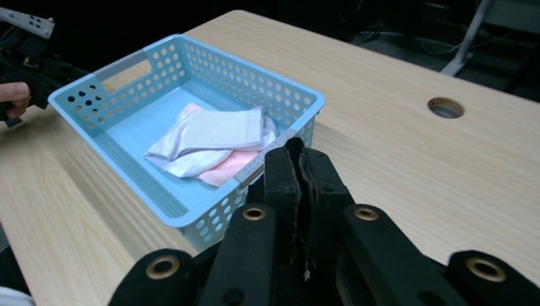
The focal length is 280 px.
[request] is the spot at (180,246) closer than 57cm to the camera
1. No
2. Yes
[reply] 2.
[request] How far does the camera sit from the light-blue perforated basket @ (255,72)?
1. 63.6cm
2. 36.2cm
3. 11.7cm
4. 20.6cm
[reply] 2.
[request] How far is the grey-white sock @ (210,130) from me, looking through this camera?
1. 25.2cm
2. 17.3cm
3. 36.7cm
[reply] 3.
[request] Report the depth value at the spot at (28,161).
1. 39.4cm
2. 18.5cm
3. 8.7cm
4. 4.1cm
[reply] 1.
